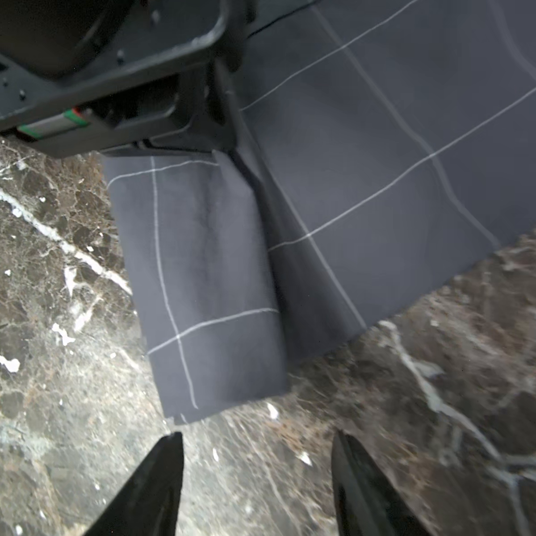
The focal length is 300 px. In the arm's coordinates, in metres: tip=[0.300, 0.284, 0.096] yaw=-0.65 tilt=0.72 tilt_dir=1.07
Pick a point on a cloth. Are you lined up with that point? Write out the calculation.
Cloth: pixel (419, 179)
Spot straight below the gripper: (273, 405)
Gap right in the image ~ 0.092 m
Gap up in the image ~ 0.122 m
Image right, in the arm's axes = (cos(yaw), sin(yaw)) = (cos(-0.65), sin(-0.65)) = (0.796, -0.605)
Image up, in the arm's axes = (-sin(yaw), cos(yaw)) = (0.605, 0.796)
Move = gap right * image right + gap up * image up = 0.092 * (0.796, -0.605) + 0.122 * (0.605, 0.796) = (0.147, 0.041) m
Target = tip + move = (0.300, 0.284) + (0.147, 0.041) = (0.447, 0.325) m
Distance to move = sqrt(0.147**2 + 0.041**2) = 0.153 m
Lined up (within 0.02 m)? 0.153 >= 0.02, so no
